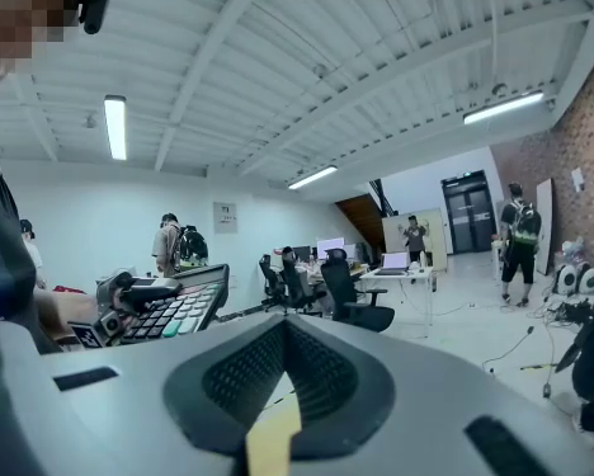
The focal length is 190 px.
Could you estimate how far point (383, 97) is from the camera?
6.409 feet

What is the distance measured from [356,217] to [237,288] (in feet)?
14.961

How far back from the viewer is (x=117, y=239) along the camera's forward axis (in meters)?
2.201

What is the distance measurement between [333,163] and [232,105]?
2462 millimetres

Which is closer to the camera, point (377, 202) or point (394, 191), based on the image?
point (377, 202)

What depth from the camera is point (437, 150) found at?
9.201ft

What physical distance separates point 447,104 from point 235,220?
4.027m

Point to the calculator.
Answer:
(174, 305)

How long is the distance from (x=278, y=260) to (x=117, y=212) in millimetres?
2604

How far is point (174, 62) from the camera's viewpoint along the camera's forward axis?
112.7 cm

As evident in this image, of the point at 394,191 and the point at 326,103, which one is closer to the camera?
the point at 326,103

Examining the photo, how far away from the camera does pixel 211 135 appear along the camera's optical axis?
92.57 inches

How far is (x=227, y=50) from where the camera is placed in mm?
1164

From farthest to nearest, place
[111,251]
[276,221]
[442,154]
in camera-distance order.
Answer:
1. [276,221]
2. [442,154]
3. [111,251]

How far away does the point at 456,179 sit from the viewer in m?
5.808

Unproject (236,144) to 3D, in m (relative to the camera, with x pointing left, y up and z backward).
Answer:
(0.955, 1.494, -2.762)

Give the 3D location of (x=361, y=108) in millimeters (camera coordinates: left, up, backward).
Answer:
(-878, 1709, -2190)

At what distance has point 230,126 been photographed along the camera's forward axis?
2286 mm
